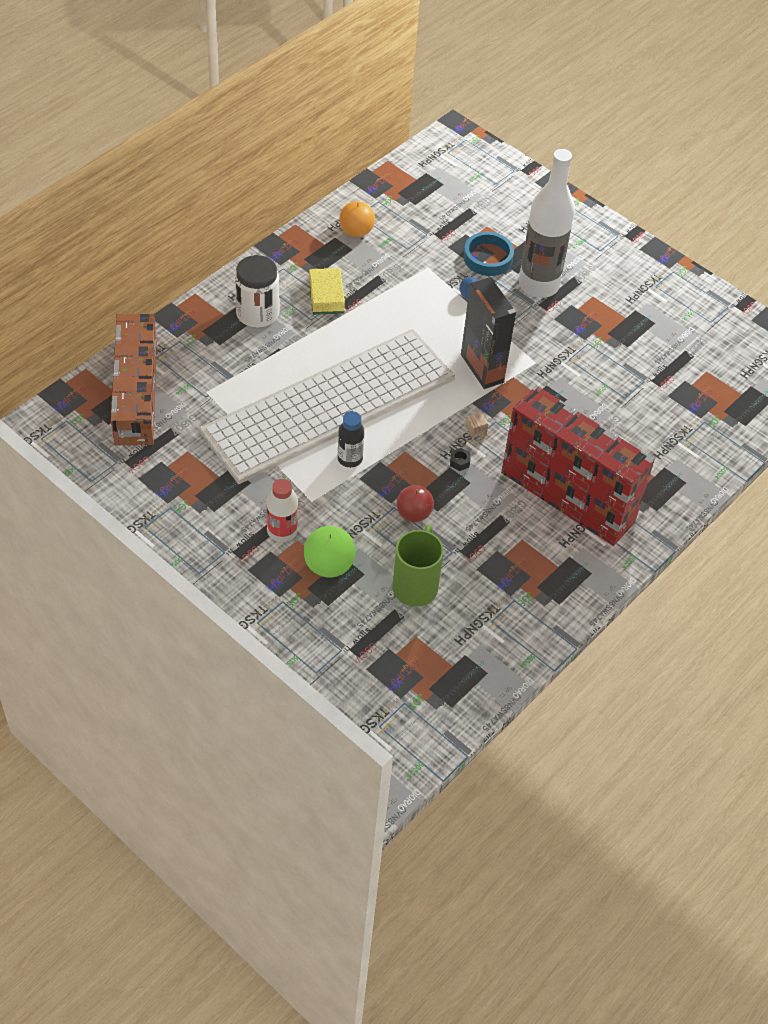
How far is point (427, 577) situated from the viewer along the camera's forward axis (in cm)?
230.5

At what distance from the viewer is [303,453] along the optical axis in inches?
99.72

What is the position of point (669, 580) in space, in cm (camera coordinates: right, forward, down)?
(66.4, 354.7, 15.9)

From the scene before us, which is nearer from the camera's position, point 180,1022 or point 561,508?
point 561,508

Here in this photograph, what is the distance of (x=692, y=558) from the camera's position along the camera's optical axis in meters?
3.59

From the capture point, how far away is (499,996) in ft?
9.68

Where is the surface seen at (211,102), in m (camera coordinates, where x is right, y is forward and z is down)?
(-0.302, 2.668, -0.717)

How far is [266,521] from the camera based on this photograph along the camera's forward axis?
2448 mm

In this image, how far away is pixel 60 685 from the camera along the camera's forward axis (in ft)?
8.92

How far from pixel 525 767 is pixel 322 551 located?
3.615 feet

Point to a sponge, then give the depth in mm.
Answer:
(326, 291), 2715 mm

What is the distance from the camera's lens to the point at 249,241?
9.899 ft

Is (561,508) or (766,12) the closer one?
(561,508)

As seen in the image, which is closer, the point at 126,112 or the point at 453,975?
the point at 453,975

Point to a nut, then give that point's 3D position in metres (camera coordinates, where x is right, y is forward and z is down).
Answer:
(457, 463), at (0.121, 2.516, -0.080)

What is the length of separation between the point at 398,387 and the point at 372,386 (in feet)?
0.15

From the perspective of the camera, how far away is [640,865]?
3126mm

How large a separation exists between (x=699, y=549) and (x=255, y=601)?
1565 mm

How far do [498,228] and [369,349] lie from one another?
41.0 cm
